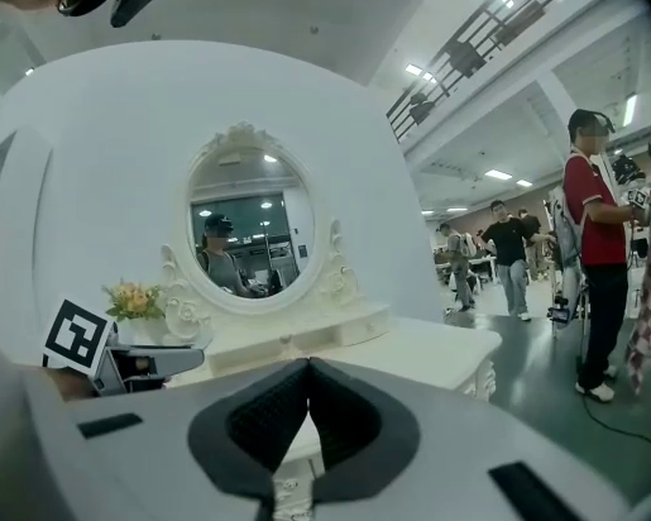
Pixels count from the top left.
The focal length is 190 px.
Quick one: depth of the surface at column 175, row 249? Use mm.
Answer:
497
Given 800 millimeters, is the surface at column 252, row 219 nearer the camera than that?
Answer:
yes
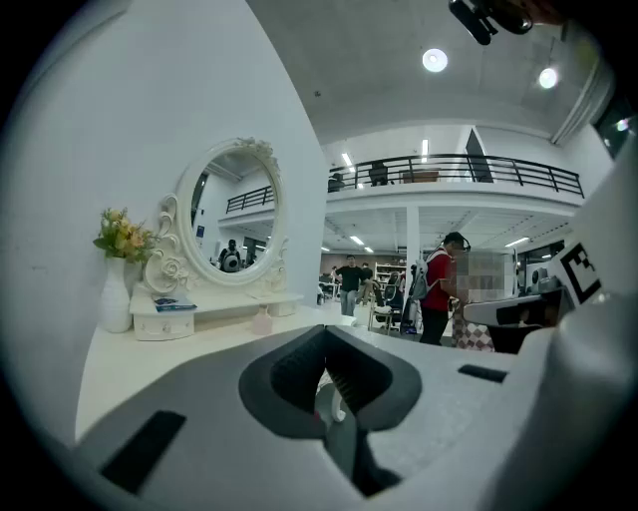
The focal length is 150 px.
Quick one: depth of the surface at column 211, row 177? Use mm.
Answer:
471
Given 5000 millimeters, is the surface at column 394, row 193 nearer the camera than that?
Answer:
yes
